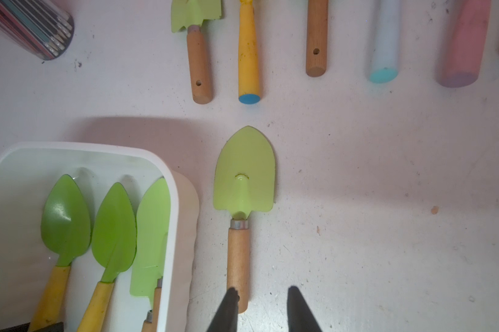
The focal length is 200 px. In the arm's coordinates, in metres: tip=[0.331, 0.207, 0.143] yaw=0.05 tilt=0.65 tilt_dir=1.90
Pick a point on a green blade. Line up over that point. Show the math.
Green blade: pixel (65, 227)
Going straight down, the gripper lands at: (287, 253)
Offset right in the image ≈ -0.292 m
Offset up in the image ≈ 0.022 m
Image right, in the arm's axes = (cos(yaw), sin(yaw)) = (cos(0.05), sin(0.05)) = (0.999, 0.050)
Image up, in the arm's axes = (-sin(yaw), cos(yaw)) = (-0.050, 0.999)
Move = offset right × image right + offset up × image up = -0.292 × (0.999, 0.050) + 0.022 × (-0.050, 0.999) = (-0.293, 0.007) m
New position = tip + move = (0.331, 0.207) + (-0.293, 0.007) = (0.038, 0.214) m
Distance to move = √((-0.293)² + 0.007²) = 0.293 m
Lined up to begin with (within 0.02 m)? 0.293 ≥ 0.02, so no
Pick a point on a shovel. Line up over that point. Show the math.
Shovel: pixel (245, 164)
Going straight down, the gripper lands at: (287, 253)
Offset right in the image ≈ -0.045 m
Offset up in the image ≈ 0.090 m
Image right, in the arm's axes = (cos(yaw), sin(yaw)) = (cos(0.05), sin(0.05)) = (0.999, 0.050)
Image up, in the arm's axes = (-sin(yaw), cos(yaw)) = (-0.050, 0.999)
Move = offset right × image right + offset up × image up = -0.045 × (0.999, 0.050) + 0.090 × (-0.050, 0.999) = (-0.049, 0.088) m
New position = tip + move = (0.331, 0.207) + (-0.049, 0.088) = (0.282, 0.295) m
Distance to move = √((-0.049)² + 0.088²) = 0.101 m
Lined up to begin with (within 0.02 m)? 0.101 ≥ 0.02, so no
